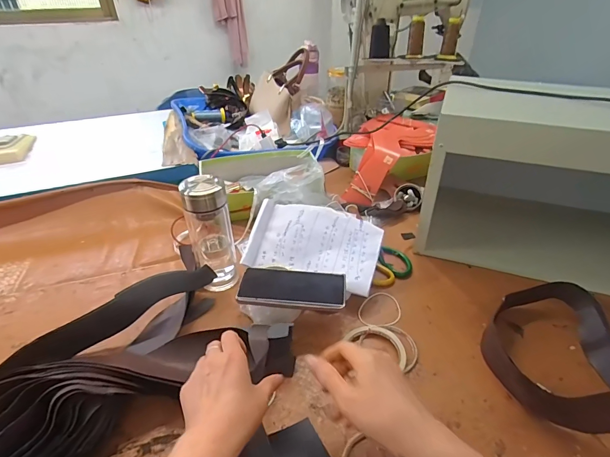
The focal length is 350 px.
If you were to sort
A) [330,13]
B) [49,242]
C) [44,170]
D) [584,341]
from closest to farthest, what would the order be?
[584,341] < [49,242] < [44,170] < [330,13]

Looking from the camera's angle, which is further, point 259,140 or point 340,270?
point 259,140

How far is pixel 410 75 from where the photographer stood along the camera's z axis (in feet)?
6.573

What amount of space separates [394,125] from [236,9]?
4.730 ft

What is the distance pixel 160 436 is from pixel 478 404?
39.8 cm

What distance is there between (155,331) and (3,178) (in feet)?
2.256

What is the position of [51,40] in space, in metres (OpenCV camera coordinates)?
(-1.338, -0.998, 1.894)

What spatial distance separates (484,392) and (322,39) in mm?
2142

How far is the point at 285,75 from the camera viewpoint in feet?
4.391

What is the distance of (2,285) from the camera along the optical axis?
68.4cm

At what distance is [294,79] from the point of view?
4.167 ft

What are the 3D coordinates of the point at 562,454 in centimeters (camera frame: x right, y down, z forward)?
(29.4, 25.8, 39.6)

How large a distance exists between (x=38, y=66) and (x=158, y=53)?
24.01 inches

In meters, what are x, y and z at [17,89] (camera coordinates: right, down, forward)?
(-1.524, -0.740, 1.904)

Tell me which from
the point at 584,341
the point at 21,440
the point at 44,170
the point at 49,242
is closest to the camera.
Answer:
the point at 21,440

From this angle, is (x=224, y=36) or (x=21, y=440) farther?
(x=224, y=36)

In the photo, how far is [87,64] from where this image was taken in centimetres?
201.7

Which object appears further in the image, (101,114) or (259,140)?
(101,114)

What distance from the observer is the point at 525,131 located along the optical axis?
0.599m

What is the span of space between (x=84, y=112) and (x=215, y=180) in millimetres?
2037

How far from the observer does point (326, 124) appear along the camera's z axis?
1.107 metres

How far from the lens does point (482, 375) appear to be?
0.484 m

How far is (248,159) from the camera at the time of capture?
36.54 inches
